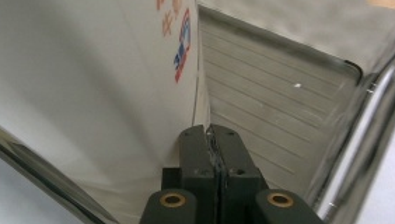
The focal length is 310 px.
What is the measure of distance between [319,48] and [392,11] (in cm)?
4.4

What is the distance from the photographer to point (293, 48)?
0.195 metres

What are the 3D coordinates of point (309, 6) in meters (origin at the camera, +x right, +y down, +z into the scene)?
(0.061, -0.058, 0.175)

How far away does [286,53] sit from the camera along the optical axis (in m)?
0.194

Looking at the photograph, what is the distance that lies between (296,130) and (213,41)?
0.258 feet

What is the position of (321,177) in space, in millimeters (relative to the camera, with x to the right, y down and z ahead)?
(63, 33, 156)

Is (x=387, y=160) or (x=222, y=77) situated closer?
(x=387, y=160)

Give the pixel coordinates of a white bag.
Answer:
[59,70]

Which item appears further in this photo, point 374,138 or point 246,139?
point 246,139

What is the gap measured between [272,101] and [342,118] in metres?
0.038

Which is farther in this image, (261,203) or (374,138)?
(374,138)

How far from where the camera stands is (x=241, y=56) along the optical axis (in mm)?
196

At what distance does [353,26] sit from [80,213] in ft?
0.573

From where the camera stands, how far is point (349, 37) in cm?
17.5

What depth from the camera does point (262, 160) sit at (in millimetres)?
162

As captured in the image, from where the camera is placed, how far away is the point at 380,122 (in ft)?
0.301

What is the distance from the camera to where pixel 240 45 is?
7.87 inches

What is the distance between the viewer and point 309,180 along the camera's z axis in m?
0.156
